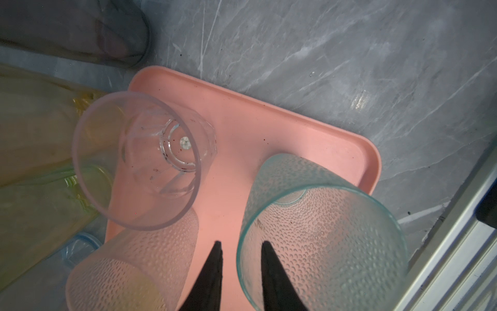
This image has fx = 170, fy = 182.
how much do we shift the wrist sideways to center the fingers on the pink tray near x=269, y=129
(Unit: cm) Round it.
Right 3 cm.
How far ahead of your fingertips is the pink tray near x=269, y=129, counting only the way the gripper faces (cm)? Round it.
Roughly 11 cm.
